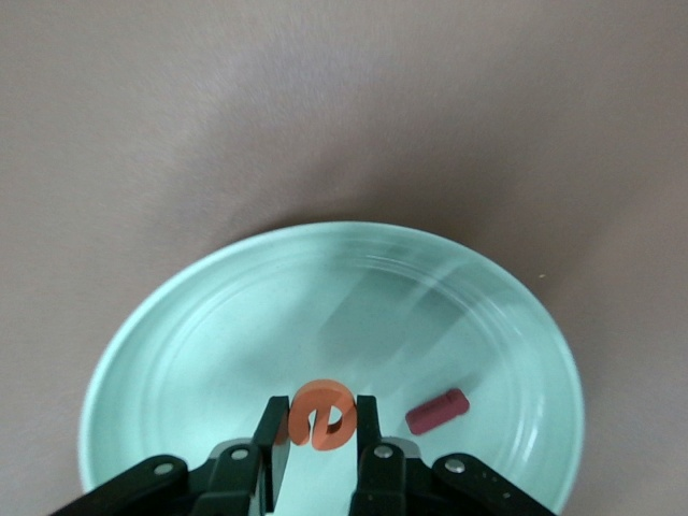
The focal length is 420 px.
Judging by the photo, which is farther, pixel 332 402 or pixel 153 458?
pixel 332 402

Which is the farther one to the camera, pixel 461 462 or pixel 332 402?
pixel 332 402

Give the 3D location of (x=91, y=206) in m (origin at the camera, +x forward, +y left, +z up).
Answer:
(0.156, 0.096, 0.021)

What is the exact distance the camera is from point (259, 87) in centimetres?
15.0

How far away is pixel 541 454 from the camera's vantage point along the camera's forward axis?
180 millimetres

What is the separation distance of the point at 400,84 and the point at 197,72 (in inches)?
2.89

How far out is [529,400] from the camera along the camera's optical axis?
0.578 feet

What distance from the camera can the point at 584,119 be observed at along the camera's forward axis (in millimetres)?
163

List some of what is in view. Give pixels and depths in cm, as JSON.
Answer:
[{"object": "green plate", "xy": [215, 312], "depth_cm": 16.0}]

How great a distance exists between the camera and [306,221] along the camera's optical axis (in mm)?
164

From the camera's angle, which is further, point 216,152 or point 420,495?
point 216,152

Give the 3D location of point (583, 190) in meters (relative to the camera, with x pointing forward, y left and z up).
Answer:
(0.170, -0.097, 0.030)

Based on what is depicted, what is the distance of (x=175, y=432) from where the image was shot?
0.569 feet

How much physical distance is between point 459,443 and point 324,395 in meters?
0.079

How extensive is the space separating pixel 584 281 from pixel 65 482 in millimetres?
248

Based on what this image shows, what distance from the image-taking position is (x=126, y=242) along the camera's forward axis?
0.160m

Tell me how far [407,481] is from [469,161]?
0.115 metres

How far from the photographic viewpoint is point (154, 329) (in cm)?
15.2
